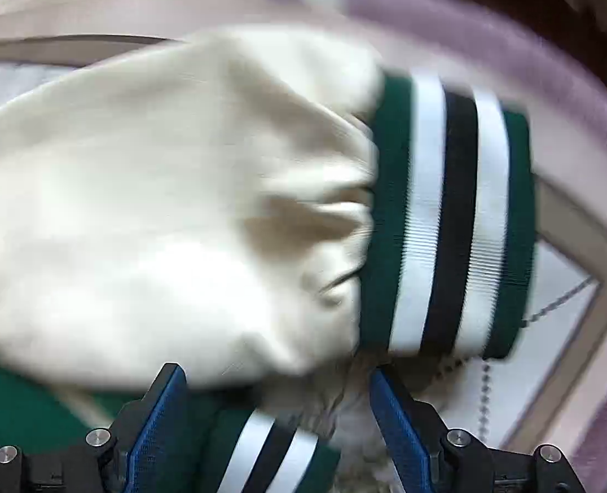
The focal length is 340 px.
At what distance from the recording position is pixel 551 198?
0.128 metres

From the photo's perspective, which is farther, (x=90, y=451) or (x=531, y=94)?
(x=531, y=94)

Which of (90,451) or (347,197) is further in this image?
(347,197)

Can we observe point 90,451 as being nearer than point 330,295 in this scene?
Yes

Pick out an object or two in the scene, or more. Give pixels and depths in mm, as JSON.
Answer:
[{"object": "cream sleeve", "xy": [169, 205], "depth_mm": 117}]

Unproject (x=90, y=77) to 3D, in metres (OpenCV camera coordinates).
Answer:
(-0.093, -0.079, 0.117)

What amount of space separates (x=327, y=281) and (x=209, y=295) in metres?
0.040

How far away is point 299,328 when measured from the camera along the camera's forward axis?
0.103 metres

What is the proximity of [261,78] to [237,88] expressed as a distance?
10 mm

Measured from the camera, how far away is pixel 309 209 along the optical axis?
3.86 inches

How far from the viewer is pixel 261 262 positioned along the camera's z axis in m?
0.110

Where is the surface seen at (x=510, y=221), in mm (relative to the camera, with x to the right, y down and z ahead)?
(64, -9, 91)

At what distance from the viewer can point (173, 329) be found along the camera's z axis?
0.349 feet

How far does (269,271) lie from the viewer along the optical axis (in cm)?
10.8

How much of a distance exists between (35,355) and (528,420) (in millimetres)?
226

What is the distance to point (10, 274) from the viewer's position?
112 mm

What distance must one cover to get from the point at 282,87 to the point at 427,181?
2.14 inches

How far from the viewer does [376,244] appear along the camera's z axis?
9.7 cm
